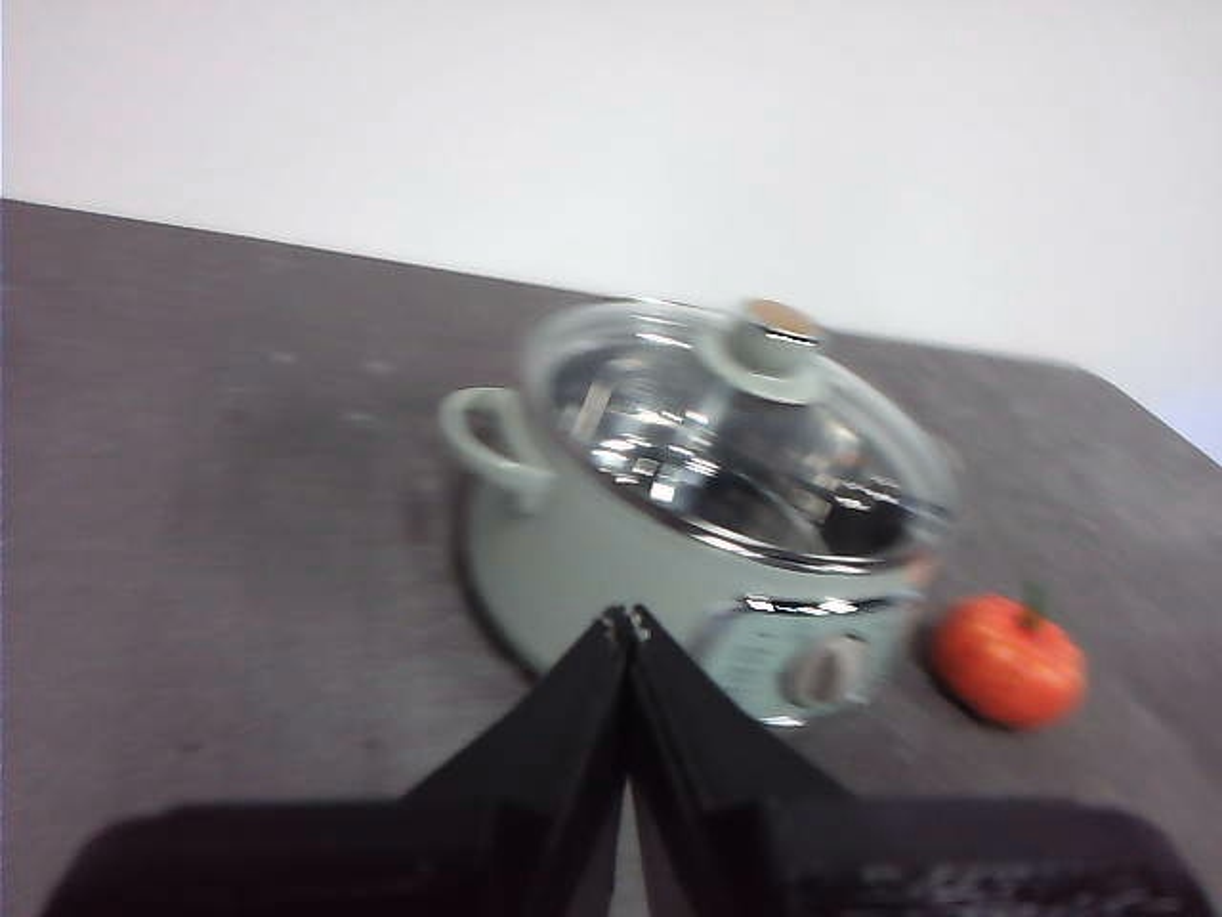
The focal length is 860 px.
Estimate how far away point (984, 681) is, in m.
0.508
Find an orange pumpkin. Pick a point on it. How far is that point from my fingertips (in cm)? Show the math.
Where the fingertips would meet: at (624, 634), depth ≈ 13.3 cm
Orange pumpkin: at (1003, 658), depth ≈ 50.4 cm
Forward = object depth − fingertip depth = 50.4 − 13.3 = 37.1 cm
Right of the fingertips ≈ 21.9 cm
Down from the fingertips ≈ 8.8 cm
Distance = √(forward² + right² + down²) = √(37.1² + 21.9² + 8.8²) = 44.0 cm
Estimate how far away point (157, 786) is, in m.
0.345
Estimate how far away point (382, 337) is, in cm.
69.1
